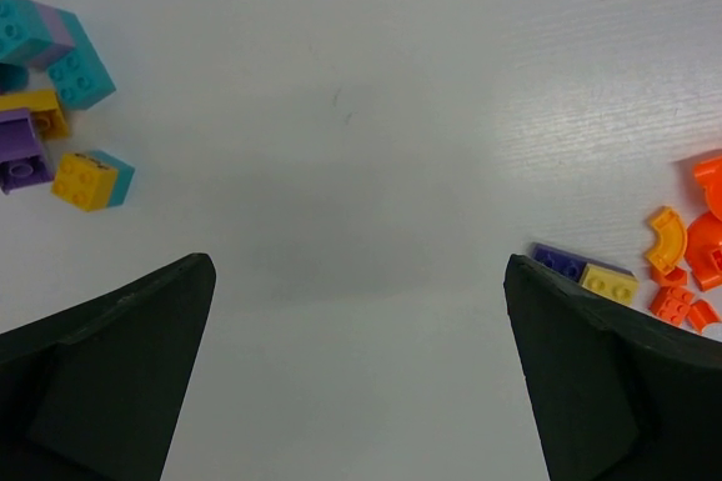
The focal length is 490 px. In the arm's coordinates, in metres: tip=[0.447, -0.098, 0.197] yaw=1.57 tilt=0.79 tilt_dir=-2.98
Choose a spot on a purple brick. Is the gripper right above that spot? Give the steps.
Purple brick: pixel (10, 146)
Where the gripper would land: (412, 204)
Gap right in the picture ≈ -0.252 m
Gap up in the picture ≈ 0.041 m
Picture right, in the arm's axes = (cos(yaw), sin(yaw)) = (cos(1.57), sin(1.57)) = (0.001, 1.000)
Picture up, in the arm's axes = (-sin(yaw), cos(yaw)) = (-1.000, 0.001)
Move = gap right × picture right + gap up × picture up = -0.252 × (0.001, 1.000) + 0.041 × (-1.000, 0.001) = (-0.041, -0.252) m
New position = tip + move = (0.447, -0.098) + (-0.041, -0.252) = (0.406, -0.350) m
Length of the move = √((-0.041)² + (-0.252)²) = 0.255 m
Lined up (within 0.02 m)? 0.255 ≥ 0.02, so no
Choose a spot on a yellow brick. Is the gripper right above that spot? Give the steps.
Yellow brick: pixel (85, 179)
Where the gripper would land: (412, 204)
Gap right in the picture ≈ -0.221 m
Gap up in the picture ≈ 0.019 m
Picture right, in the arm's axes = (cos(yaw), sin(yaw)) = (cos(1.57), sin(1.57)) = (0.001, 1.000)
Picture up, in the arm's axes = (-sin(yaw), cos(yaw)) = (-1.000, 0.001)
Move = gap right × picture right + gap up × picture up = -0.221 × (0.001, 1.000) + 0.019 × (-1.000, 0.001) = (-0.019, -0.221) m
New position = tip + move = (0.447, -0.098) + (-0.019, -0.221) = (0.428, -0.319) m
Length of the move = √((-0.019)² + (-0.221)²) = 0.222 m
Lined up (within 0.02 m)? 0.222 ≥ 0.02, so no
